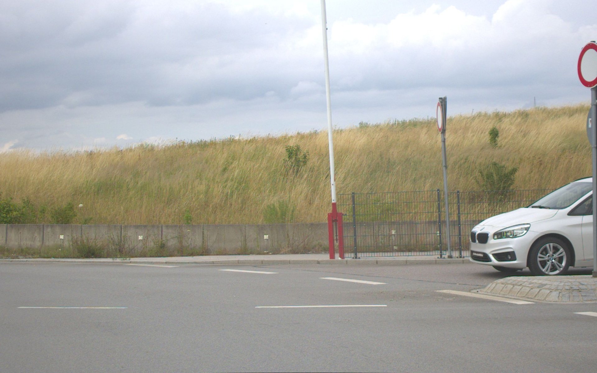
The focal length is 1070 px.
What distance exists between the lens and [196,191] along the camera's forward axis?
30.7 metres

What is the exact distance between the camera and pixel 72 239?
26.0 m

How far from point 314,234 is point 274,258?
5.79ft

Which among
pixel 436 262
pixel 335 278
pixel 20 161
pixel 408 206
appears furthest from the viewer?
pixel 20 161

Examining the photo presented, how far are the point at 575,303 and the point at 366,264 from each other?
7.49m

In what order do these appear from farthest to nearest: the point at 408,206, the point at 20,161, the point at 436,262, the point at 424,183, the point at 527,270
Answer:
the point at 20,161
the point at 424,183
the point at 408,206
the point at 436,262
the point at 527,270

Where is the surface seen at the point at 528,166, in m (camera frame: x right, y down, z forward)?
(6.88, -0.48, 31.59)

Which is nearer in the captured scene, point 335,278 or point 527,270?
point 527,270

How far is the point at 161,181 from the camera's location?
31595 millimetres

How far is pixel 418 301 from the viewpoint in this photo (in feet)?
45.2

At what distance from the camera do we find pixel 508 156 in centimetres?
3273

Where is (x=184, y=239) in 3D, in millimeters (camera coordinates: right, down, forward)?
(-2675, 1340, 25391)

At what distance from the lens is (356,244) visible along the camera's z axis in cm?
2498

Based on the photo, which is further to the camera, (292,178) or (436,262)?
(292,178)

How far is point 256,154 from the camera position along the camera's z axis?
117 feet

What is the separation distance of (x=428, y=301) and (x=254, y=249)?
37.9 feet

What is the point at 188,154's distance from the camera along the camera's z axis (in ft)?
123

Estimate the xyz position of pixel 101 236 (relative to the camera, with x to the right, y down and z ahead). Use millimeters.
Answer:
(-4712, 1284, 25778)

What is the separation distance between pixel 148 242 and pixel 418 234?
21.1 feet

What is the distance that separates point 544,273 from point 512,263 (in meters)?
0.49

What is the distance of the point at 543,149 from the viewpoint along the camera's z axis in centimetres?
3526

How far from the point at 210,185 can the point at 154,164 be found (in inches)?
170
